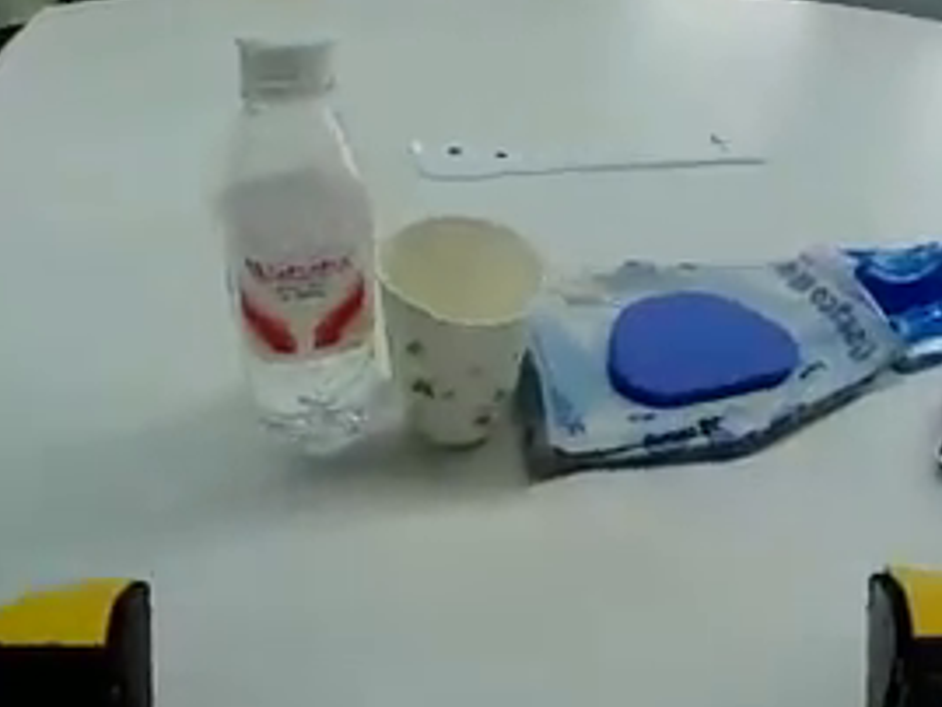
How big is the paper cup along its longest side?
(A) 0.098 metres
(B) 0.206 metres
(C) 0.022 metres
(D) 0.046 metres
Answer:
A
How far does the paper cup lie from the point of view of this shot?
(A) 0.321 metres
(B) 0.506 metres
(C) 0.800 metres
Answer:
A
From where this photo was taken, how far away is the blue disc at (x=684, y=348)?
(A) 0.172 metres
(B) 0.364 metres
(C) 0.081 metres
Answer:
B
Does the paper cup measure less than 0.068 metres from side to side?
(A) No
(B) Yes
Answer:
B
